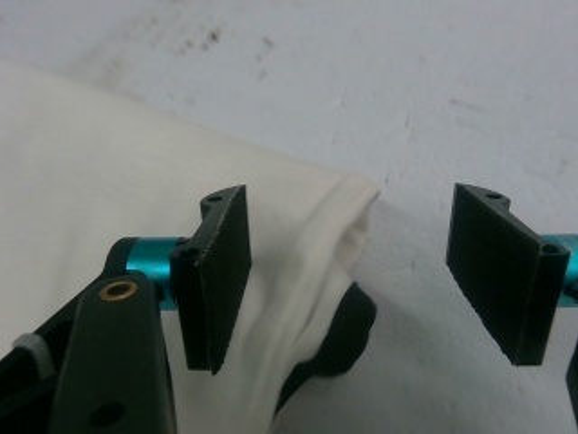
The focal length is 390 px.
Of the two, the spot at pixel (293, 348) and the spot at pixel (165, 272), which is closest to the camera?
=> the spot at pixel (165, 272)
Taking 0.058 metres as the threshold, is the spot at pixel (354, 216) beyond it from the camera?
=> yep
Is the spot at pixel (201, 357) or is the spot at pixel (363, 342) the farther one from the camera?
=> the spot at pixel (363, 342)
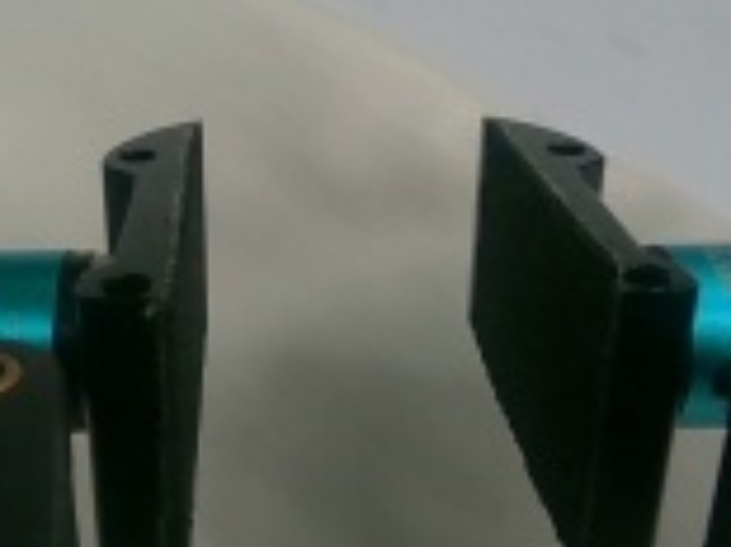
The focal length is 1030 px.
Of the two, the spot at pixel (96, 407) and the spot at pixel (346, 181), which is closest to the camera?
=> the spot at pixel (96, 407)
Taking 0.072 metres as the threshold, is the spot at pixel (238, 172) beyond it from the camera?
=> yep
Is the spot at pixel (459, 73) or is the spot at pixel (634, 346) the farther one from the camera?
=> the spot at pixel (459, 73)
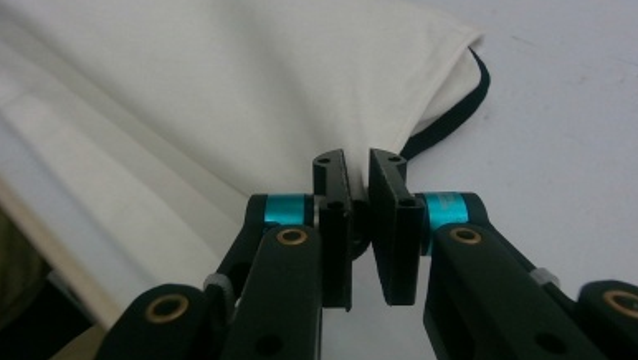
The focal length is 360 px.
Of the two, the spot at pixel (204, 73) and the spot at pixel (331, 98), which is closest to the camera?
=> the spot at pixel (331, 98)
Taking 0.06 metres as the threshold, is the spot at pixel (118, 255) beyond it from the camera?
=> yep
Is the spot at pixel (38, 132) or is the spot at pixel (142, 223) the farther one from the camera?
=> the spot at pixel (38, 132)
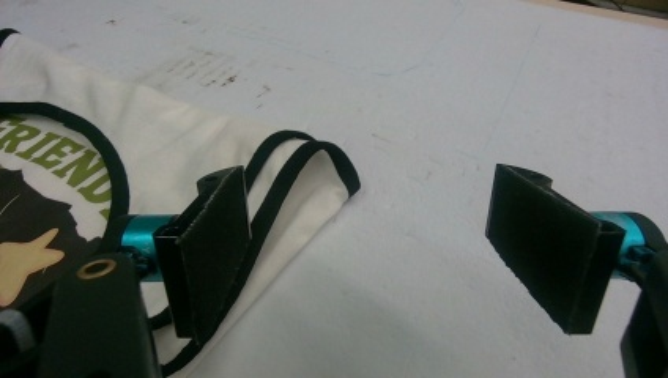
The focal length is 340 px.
Of the two, the spot at pixel (142, 120) and the spot at pixel (563, 216), which is closest to the camera?
=> the spot at pixel (563, 216)
Taking 0.67 metres as the threshold, is the spot at pixel (330, 55) beyond it from the camera?
=> nope
Is the spot at pixel (147, 259) or is the spot at pixel (484, 240) the farther one from the camera?
=> the spot at pixel (484, 240)
